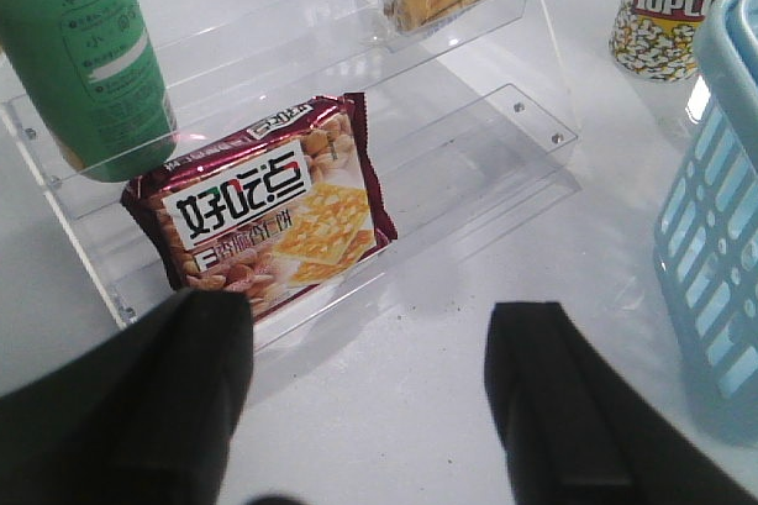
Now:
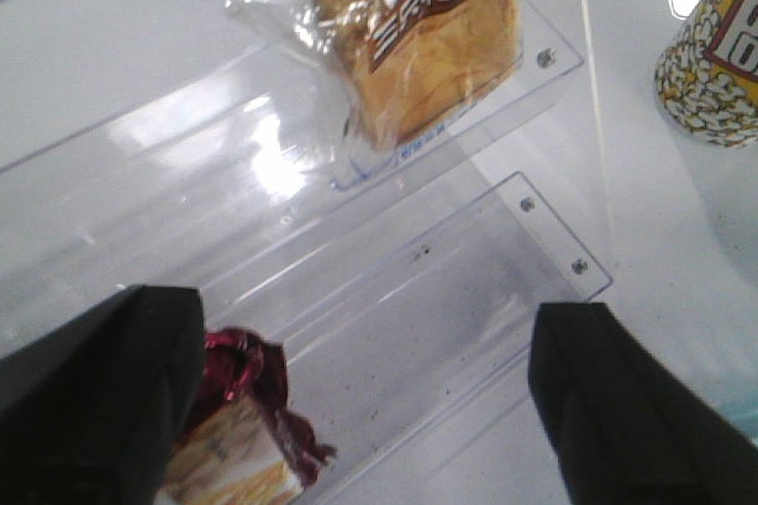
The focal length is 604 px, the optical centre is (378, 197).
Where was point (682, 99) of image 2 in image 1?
[626, 49]
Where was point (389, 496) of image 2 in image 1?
[434, 269]
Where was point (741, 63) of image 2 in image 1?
[653, 7]
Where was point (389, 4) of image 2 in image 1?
out of view
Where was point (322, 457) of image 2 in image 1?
[388, 227]
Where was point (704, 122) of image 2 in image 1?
[643, 62]
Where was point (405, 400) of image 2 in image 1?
[442, 221]
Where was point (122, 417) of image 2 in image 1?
on the gripper
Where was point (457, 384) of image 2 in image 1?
[478, 212]
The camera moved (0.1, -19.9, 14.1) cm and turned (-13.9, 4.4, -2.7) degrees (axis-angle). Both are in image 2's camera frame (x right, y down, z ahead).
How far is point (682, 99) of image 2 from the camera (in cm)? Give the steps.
Match in image 1: (626, 49)
Lens distortion: small
Corrected for the turn = (626, 49) rotated by (13.9, -4.4, 2.7) degrees = (604, -100)
Disparity in y = -100 - 99 = -199 px
Pixels from centre = -100 - 197 = -297 px
Depth = (focal length * move down - pixels from centre * move ahead) / disparity = (604 * (-19.9) - (-297) * 14.1) / (-199) = (-12019.6 - (-4187.7)) / (-199) = -7831.9 / (-199) = 39.4 cm
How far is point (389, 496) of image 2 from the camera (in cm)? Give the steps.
Match in image 1: (434, 269)
Lens distortion: small
Corrected for the turn = (434, 269) rotated by (13.9, -4.4, 2.7) degrees = (387, 123)
Disparity in y = 123 - 496 = -373 px
Pixels from centre = 123 - 197 = -74 px
Depth = (focal length * move down - pixels from centre * move ahead) / disparity = (604 * (-19.9) - (-74) * 14.1) / (-373) = (-12019.6 - (-1043.4)) / (-373) = -10976.2 / (-373) = 29.4 cm
